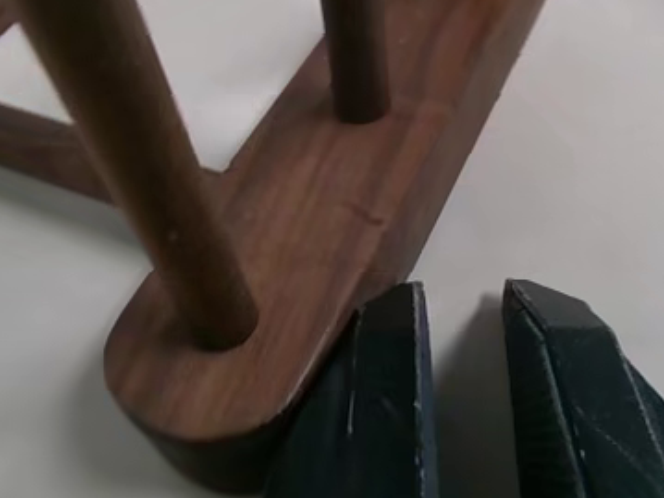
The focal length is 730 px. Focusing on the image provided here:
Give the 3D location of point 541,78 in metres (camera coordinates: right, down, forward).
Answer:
(0.039, -0.032, 0.133)

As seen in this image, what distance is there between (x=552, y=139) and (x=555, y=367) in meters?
0.062

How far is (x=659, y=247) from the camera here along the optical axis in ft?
0.352

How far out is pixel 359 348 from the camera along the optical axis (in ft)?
0.260

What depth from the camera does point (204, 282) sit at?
7.7 centimetres

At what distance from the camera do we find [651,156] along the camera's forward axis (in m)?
0.118

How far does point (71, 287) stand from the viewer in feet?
0.377

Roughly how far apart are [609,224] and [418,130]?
0.034 metres

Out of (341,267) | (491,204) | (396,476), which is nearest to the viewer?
(396,476)

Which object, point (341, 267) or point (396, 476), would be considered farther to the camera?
point (341, 267)

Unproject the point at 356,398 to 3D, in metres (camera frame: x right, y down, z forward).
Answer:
(0.002, 0.015, 0.072)

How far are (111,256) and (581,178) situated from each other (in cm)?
7.7

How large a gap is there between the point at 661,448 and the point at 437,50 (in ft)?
0.237

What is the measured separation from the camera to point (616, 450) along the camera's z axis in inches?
2.45

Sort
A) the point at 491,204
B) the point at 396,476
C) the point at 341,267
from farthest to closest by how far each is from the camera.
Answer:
the point at 491,204 > the point at 341,267 > the point at 396,476

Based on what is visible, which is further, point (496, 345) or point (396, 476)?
point (496, 345)

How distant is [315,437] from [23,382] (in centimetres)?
5.4

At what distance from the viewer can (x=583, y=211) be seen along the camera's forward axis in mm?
113

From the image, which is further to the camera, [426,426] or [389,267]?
[389,267]

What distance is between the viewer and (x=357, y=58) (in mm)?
100

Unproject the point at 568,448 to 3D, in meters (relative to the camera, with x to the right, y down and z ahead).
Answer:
(0.021, 0.018, 0.063)

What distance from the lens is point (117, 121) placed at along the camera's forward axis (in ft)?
0.203

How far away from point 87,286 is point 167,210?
0.169 feet
